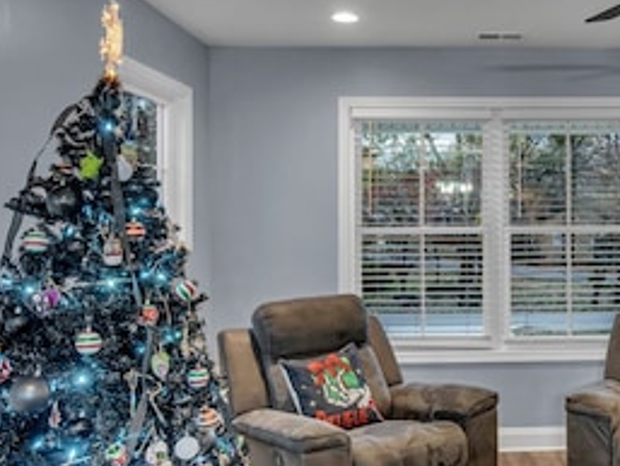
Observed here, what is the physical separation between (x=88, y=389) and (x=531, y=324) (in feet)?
10.1

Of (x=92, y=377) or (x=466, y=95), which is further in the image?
(x=466, y=95)

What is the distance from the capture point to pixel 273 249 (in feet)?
15.5

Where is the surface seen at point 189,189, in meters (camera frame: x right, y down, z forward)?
(-0.65, -0.25, 4.44)

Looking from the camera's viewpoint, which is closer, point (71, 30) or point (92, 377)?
point (92, 377)

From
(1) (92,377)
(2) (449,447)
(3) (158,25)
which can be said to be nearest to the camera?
(1) (92,377)

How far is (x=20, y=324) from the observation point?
205 centimetres

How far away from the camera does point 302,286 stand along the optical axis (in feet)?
15.3

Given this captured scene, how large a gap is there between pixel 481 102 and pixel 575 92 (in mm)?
622

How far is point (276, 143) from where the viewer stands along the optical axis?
4.71 meters

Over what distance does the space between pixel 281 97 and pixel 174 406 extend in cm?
294

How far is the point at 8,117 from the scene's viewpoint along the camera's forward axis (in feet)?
9.29

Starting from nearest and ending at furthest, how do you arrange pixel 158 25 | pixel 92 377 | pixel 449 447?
pixel 92 377 → pixel 449 447 → pixel 158 25

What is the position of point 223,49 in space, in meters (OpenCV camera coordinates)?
(-0.50, -1.17, 4.79)

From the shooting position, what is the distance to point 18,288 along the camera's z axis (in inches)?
81.3

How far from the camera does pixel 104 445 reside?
2.04 m

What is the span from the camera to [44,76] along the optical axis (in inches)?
120

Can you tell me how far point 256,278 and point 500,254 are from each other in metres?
1.59

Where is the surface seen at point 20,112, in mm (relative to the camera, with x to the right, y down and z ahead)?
(-1000, -436, 2904)

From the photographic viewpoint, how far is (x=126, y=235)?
2.12m

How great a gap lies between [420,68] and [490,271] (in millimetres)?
1399

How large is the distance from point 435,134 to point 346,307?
1.44 m

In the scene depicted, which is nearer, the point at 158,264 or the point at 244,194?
the point at 158,264
